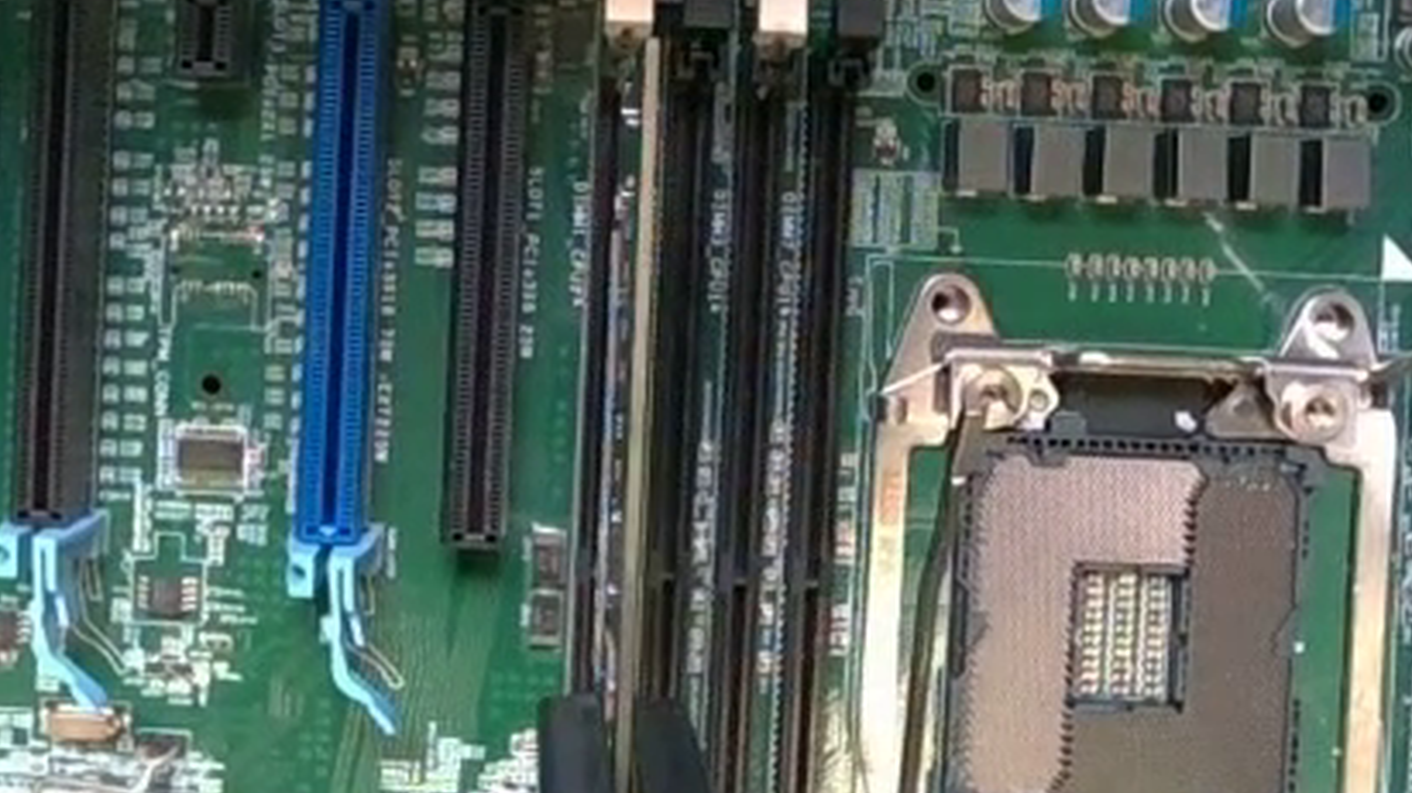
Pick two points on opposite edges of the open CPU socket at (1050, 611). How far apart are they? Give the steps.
True span: about 7.6 cm
Endpoints: (867, 603), (1385, 627)
Span in pixels = sqrt((1385 - 867)^2 + (627 - 603)^2) = 519 px
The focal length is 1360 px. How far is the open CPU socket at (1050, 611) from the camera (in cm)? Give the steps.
Distance = focal length * true span / span in pixels = 1360 * 7.6 / 519 = 19.9 cm
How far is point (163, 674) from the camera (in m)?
0.199
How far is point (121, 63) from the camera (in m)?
0.199
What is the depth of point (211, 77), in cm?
19.4
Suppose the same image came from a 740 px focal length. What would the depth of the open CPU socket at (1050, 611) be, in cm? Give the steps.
Distance = focal length * true span / span in pixels = 740 * 7.6 / 519 = 10.8 cm
